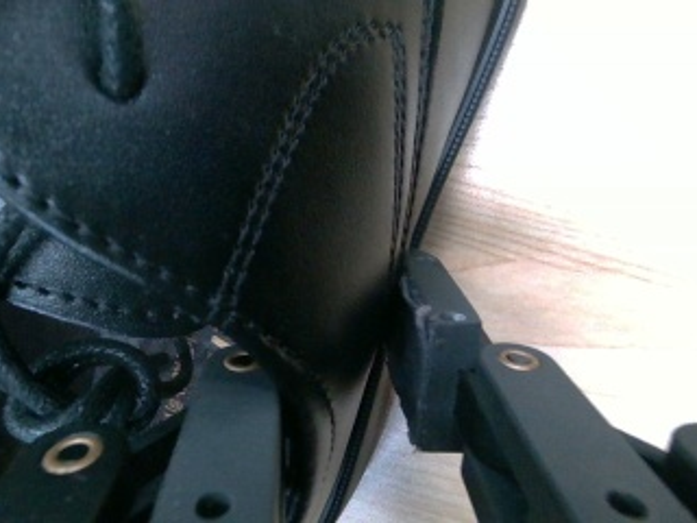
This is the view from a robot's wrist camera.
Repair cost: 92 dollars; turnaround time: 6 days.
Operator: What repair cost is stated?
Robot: 92 dollars.
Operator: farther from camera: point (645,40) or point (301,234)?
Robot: point (645,40)
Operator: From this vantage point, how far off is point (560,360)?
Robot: 123 mm
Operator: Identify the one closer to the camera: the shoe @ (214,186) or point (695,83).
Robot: the shoe @ (214,186)
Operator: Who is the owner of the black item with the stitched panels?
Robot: The photo does not reveal who owns it.
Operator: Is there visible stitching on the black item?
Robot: Yes, there is.
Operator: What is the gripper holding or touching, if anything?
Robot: A black shoe or boot.
